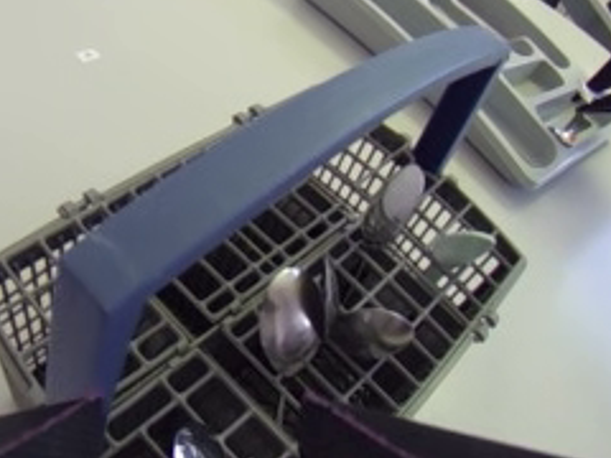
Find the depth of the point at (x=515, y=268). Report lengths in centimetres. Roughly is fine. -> ~27 cm
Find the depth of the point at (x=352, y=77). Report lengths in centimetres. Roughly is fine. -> ~15 cm
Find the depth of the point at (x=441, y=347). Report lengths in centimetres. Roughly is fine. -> ~23 cm
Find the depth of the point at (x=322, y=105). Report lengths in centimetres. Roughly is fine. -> ~14 cm
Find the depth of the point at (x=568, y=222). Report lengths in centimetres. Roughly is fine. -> ~52 cm
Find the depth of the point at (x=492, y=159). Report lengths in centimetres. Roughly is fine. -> ~52 cm
